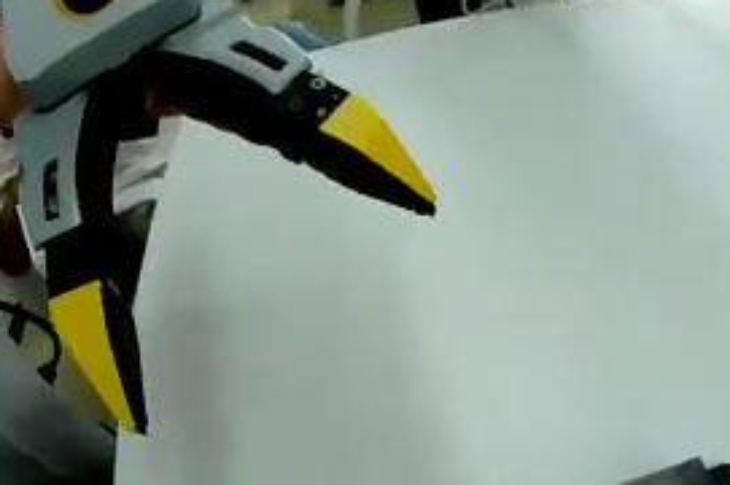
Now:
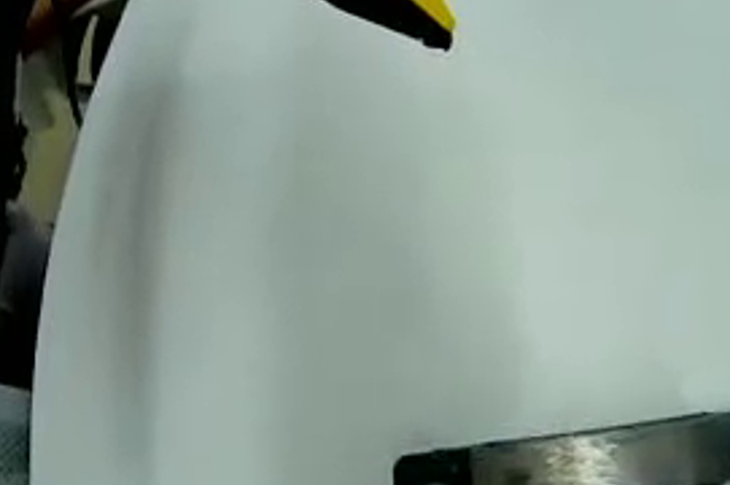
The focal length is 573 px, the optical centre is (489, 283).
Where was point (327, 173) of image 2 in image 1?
[358, 347]
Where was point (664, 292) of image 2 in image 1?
[634, 395]
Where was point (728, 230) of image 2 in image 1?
[676, 340]
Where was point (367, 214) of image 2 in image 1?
[396, 374]
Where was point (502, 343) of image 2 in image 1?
[518, 453]
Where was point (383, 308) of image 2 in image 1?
[421, 442]
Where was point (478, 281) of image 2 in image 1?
[491, 411]
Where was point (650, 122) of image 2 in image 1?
[602, 272]
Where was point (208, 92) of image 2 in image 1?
[244, 290]
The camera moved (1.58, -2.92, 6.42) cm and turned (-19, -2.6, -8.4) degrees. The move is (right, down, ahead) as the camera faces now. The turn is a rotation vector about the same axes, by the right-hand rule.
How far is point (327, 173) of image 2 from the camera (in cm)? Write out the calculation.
In image 1: (358, 347)
Lens distortion: small
With the camera's turn undone = (358, 347) rotated by (19, 2.6, 8.4) degrees = (389, 137)
Disparity in x = 389 - 327 = 62 px
Pixels from centre = 389 - 489 = -100 px
Depth = (focal length · move right - pixels from centre · move ahead) / disparity = (573 · 1.58 - (-100) · 6.42) / 62 = (905.34 - (-642)) / 62 = 1547.34 / 62 = 25.0 cm
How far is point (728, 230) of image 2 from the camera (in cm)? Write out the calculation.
In image 1: (676, 340)
Lens distortion: too large to triangulate
Estimated depth ≈ 22.5 cm
